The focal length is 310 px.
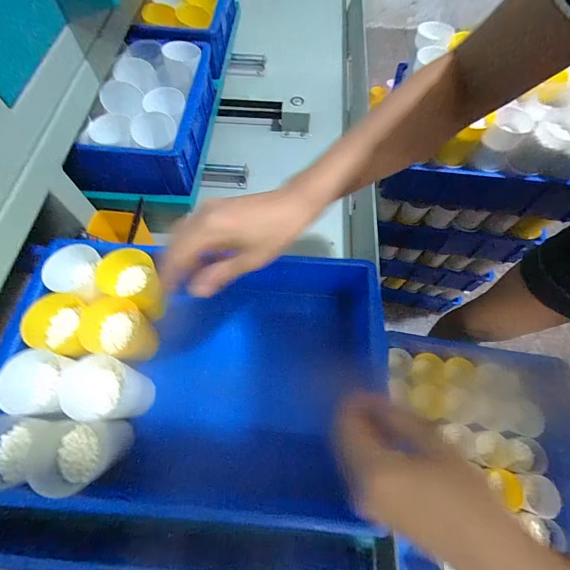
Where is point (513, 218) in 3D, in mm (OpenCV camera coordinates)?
(480, -139, 657)

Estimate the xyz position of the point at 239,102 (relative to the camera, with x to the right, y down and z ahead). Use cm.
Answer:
(-10.1, -40.2, 68.9)

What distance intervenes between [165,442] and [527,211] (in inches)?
29.46

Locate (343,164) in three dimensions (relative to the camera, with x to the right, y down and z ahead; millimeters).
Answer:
(51, -106, 275)

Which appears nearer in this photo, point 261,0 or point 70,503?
point 70,503

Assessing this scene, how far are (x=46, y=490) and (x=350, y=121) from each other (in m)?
0.831

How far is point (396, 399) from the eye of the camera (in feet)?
2.061

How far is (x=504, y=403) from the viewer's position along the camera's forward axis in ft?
2.047

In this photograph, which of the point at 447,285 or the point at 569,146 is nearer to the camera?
the point at 569,146

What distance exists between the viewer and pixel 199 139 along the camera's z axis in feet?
1.763

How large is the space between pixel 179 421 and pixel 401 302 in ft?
2.949

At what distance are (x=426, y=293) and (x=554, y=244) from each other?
1.718 ft

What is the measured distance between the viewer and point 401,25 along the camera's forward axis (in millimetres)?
1704

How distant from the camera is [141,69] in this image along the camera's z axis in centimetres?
51.1

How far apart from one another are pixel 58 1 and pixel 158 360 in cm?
45.9

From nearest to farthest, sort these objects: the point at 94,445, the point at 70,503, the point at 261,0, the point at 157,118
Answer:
1. the point at 70,503
2. the point at 94,445
3. the point at 157,118
4. the point at 261,0

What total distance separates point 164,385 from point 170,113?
0.397m

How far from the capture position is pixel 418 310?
1112 mm

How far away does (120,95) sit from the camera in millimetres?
482

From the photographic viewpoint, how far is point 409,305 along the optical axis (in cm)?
111.1

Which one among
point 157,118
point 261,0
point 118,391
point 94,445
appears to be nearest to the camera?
point 94,445

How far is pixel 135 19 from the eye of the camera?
0.564m

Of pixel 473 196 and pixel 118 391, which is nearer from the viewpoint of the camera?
pixel 118 391
